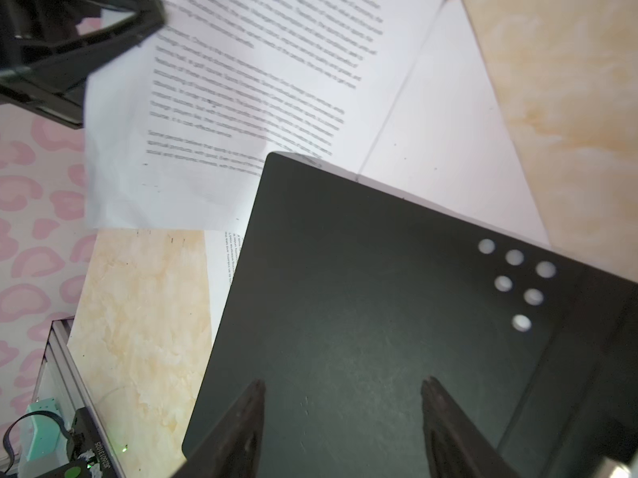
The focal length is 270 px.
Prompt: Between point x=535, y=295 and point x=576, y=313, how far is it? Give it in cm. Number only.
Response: 1.8

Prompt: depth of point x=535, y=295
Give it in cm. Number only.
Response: 13.5

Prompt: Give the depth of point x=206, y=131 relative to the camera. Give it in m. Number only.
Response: 0.215

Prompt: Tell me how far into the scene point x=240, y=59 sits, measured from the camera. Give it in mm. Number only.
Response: 199

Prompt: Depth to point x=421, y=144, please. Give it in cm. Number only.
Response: 18.1

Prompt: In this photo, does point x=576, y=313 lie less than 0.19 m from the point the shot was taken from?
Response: Yes

